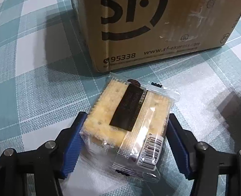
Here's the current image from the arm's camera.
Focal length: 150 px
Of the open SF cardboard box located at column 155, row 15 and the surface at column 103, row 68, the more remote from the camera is the surface at column 103, row 68.
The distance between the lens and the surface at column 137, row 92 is 0.124 m.
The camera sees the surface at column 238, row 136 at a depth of 0.125 m.
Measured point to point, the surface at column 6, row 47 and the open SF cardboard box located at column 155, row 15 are 0.214 m apart.
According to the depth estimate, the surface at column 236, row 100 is 0.145 m from the camera.
